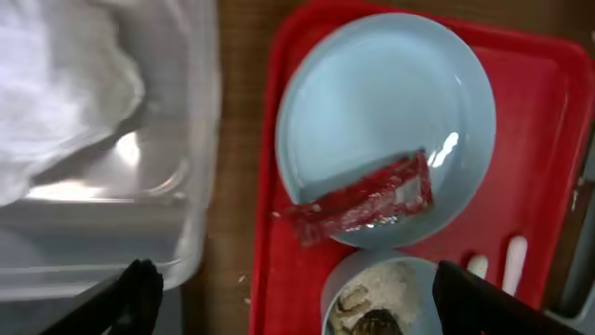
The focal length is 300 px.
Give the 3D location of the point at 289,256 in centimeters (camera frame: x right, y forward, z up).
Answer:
(-0.7, 26.4, -7.7)

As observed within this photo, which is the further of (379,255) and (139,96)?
(379,255)

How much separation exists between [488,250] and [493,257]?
0.035 ft

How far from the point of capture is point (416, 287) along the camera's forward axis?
0.888 feet

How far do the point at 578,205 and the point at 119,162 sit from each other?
442 mm

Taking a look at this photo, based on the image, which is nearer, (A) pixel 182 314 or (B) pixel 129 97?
(B) pixel 129 97

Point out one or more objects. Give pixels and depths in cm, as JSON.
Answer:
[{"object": "pale blue plate", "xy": [386, 102], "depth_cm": 25.1}, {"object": "crumpled white napkin", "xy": [56, 93], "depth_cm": 17.2}, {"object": "red wrapper", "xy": [362, 201], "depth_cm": 23.4}]

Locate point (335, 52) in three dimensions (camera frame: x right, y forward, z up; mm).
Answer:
(29, 231, 89)

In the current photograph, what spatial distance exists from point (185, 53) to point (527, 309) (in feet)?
0.733

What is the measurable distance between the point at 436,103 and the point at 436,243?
133 millimetres

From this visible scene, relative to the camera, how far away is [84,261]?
230mm

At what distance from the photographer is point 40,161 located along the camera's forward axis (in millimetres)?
188

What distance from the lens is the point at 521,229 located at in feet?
1.003

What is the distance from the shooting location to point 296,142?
0.794 ft

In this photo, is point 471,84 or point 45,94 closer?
point 45,94

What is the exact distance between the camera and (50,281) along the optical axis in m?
0.228

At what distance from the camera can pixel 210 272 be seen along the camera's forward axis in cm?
25.5

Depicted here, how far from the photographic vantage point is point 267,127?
231mm
